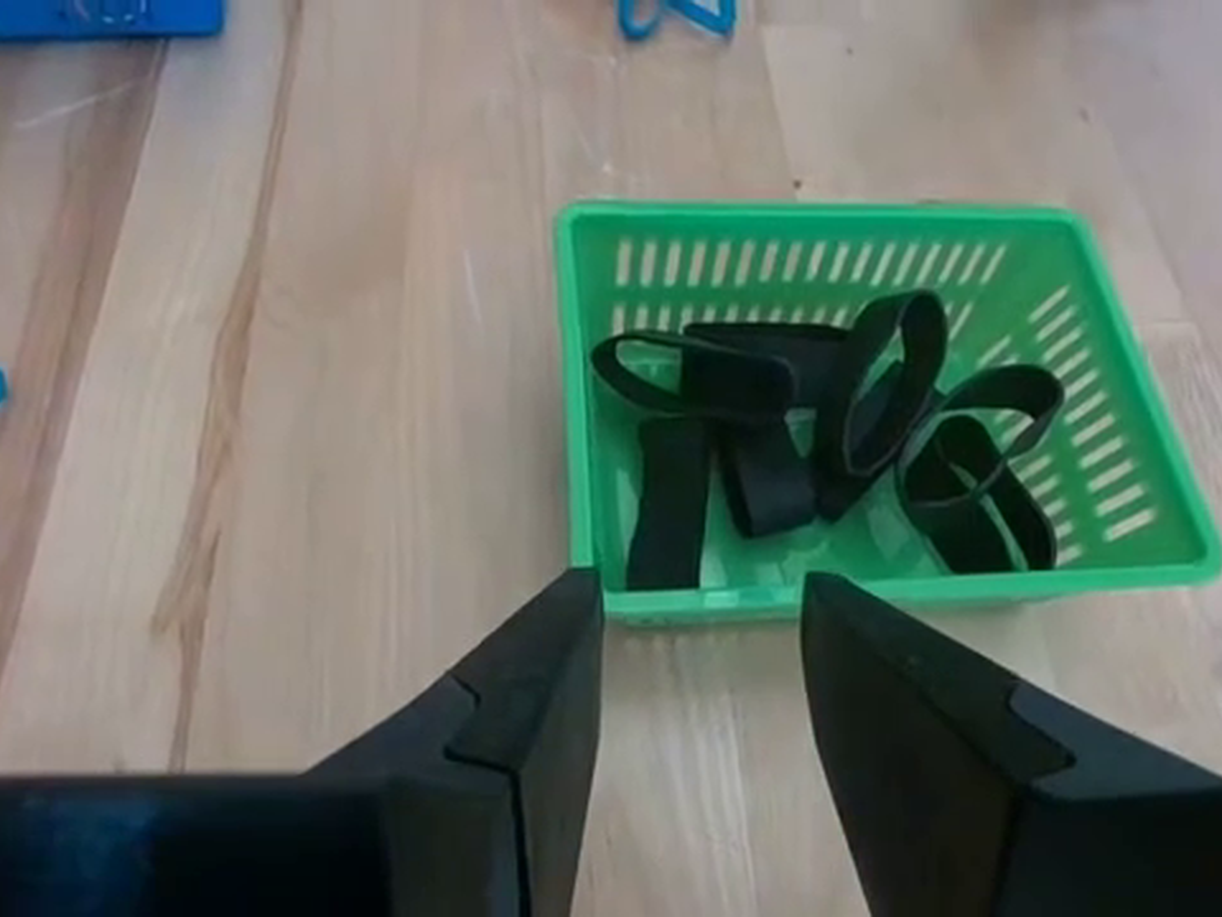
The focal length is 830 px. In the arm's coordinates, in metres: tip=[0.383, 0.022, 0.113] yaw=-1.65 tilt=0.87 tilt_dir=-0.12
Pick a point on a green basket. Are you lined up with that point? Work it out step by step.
Green basket: at (665, 266)
Going straight down, the gripper lands at: (648, 759)
Error right in the picture ≈ 0.002 m
Error up in the picture ≈ 0.127 m
Picture right, in the arm's axes = (cos(yaw), sin(yaw)) = (cos(-1.65), sin(-1.65)) = (-0.079, -0.997)
Picture up, in the arm's axes = (-sin(yaw), cos(yaw)) = (0.997, -0.079)
Move = error right · picture right + error up · picture up = 0.002 · (-0.079, -0.997) + 0.127 · (0.997, -0.079) = (0.126, -0.012) m
Target = tip + move = (0.383, 0.022) + (0.126, -0.012) = (0.509, 0.010) m
Length of the move = √(0.126² + (-0.012)²) = 0.127 m
Lined up (within 0.02 m)? 0.127 ≥ 0.02, so no
